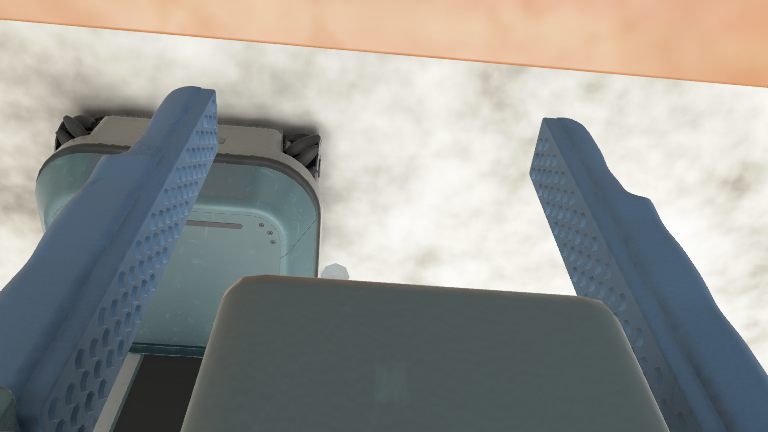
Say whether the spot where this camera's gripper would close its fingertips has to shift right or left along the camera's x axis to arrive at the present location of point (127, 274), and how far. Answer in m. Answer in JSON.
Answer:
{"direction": "left", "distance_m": 0.039}

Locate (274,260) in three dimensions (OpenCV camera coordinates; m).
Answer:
(-0.185, 0.075, 1.106)

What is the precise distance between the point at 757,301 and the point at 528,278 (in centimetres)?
54.0

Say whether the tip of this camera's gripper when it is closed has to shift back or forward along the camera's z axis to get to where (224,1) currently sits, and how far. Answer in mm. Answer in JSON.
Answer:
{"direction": "forward", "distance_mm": 95}

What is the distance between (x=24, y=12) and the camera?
264 millimetres

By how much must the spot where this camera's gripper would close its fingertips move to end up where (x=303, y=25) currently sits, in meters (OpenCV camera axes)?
(-0.032, -0.057, 0.100)

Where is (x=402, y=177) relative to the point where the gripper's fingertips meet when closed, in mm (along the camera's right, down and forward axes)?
(39, -56, 1151)

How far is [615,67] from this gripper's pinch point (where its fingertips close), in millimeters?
155

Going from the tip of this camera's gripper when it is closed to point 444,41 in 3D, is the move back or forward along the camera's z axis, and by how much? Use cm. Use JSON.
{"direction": "forward", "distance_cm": 10.4}

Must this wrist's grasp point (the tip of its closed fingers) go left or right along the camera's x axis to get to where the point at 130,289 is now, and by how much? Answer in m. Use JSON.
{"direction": "left", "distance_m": 0.040}

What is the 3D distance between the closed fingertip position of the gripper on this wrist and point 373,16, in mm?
115

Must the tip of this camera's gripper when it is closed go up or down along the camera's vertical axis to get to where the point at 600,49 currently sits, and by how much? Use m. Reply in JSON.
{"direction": "up", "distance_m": 0.048}

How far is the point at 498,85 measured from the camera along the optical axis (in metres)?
1.213

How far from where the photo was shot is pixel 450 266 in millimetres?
1443

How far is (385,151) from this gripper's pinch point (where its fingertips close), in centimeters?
112.4

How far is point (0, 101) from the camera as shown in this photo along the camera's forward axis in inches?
48.17

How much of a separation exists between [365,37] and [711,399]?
8.42 inches

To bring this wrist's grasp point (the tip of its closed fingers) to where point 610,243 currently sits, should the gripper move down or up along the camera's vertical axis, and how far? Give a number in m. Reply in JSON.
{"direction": "down", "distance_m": 0.026}

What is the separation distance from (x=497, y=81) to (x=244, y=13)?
39.17 inches

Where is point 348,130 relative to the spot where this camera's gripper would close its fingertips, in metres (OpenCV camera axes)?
(-0.067, -0.143, 1.094)
